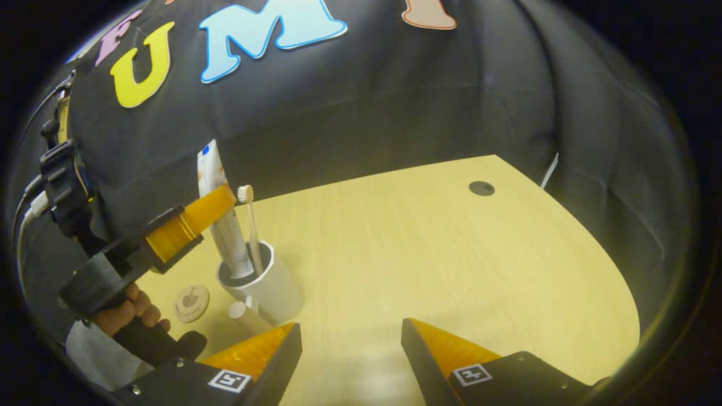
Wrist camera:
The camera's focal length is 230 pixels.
The range from the camera to the wooden desktop at (431, 257) is 30.6 centimeters.
The toothbrush at (255, 251) has a depth from the camera of 23.7 centimeters.
The estimated depth of the toothpaste tube at (229, 239) from the camera is 19.1 centimeters.
The distance from the camera to the spot at (416, 165) is 54.7 centimeters.
Of the two, the white cup at (268, 286) and the round coaster at (192, 303), the farther is the round coaster.
